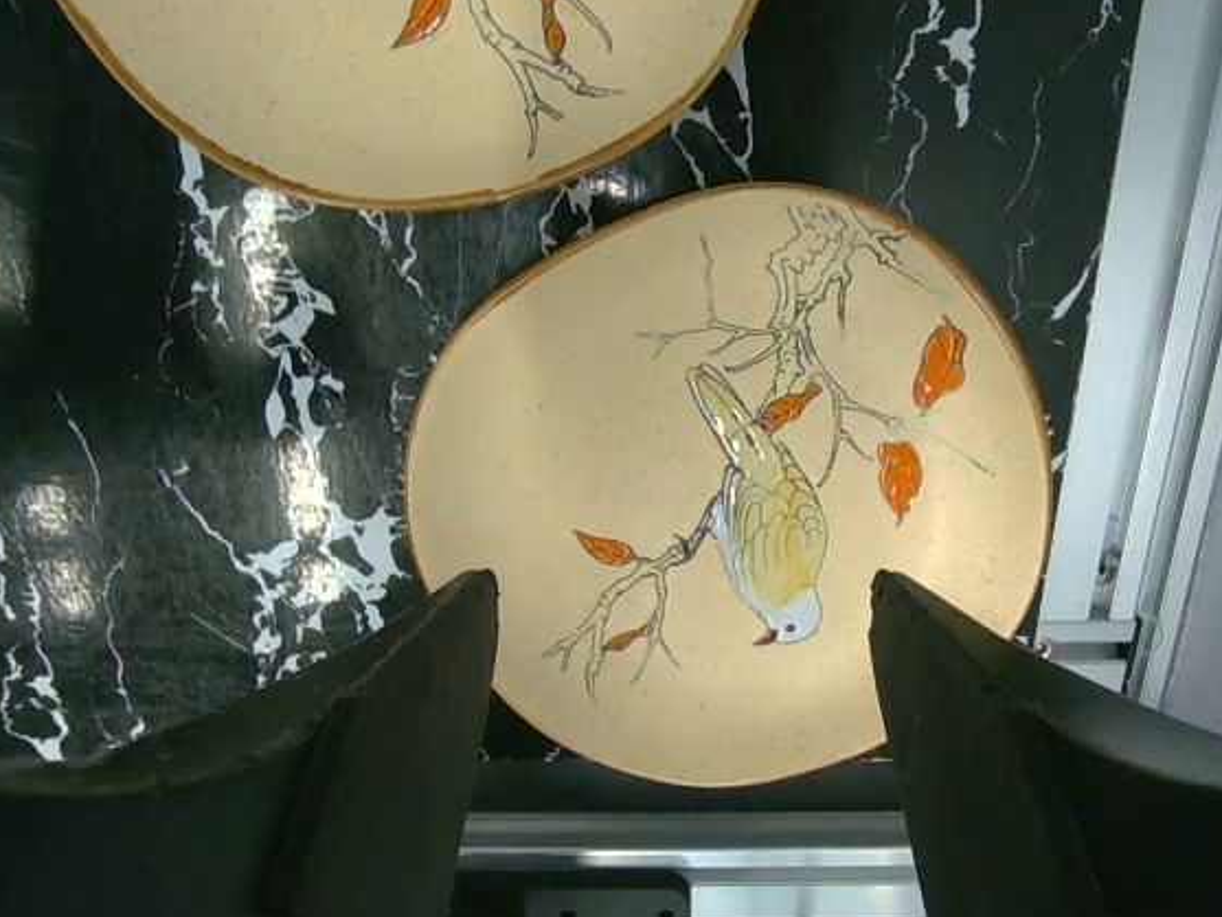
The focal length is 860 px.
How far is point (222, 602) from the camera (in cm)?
30.8
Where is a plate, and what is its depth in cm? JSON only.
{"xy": [387, 75], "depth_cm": 23.6}
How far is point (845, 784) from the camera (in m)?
0.34
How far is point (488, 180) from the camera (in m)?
0.23
